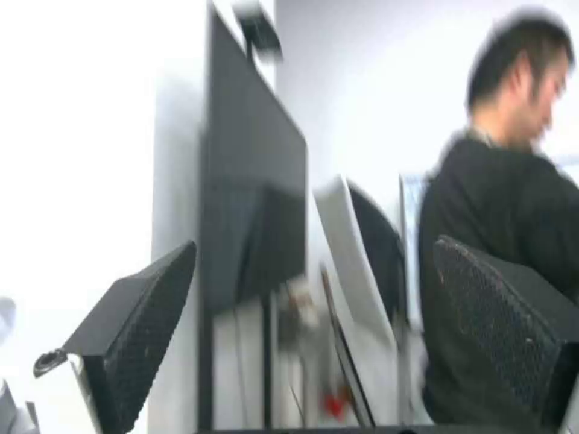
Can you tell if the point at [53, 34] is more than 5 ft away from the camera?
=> No
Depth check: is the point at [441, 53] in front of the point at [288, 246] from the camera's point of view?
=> No
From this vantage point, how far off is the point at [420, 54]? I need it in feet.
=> ~8.6 ft
